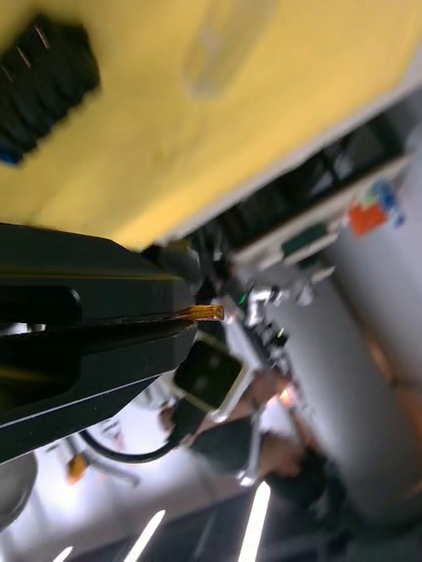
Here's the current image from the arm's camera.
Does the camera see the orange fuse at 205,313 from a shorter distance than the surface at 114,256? nope
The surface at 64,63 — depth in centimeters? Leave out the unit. 19.7
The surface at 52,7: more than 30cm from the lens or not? nope
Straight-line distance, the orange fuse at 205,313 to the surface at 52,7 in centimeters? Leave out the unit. 19.4
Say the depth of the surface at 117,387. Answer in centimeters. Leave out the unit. 6.4
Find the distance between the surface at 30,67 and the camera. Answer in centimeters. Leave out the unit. 19.1
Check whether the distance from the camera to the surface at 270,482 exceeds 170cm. nope
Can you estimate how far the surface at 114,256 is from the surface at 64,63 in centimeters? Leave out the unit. 18.9
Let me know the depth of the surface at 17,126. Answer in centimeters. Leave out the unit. 21.2
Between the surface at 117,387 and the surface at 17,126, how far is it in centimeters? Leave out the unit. 21.4
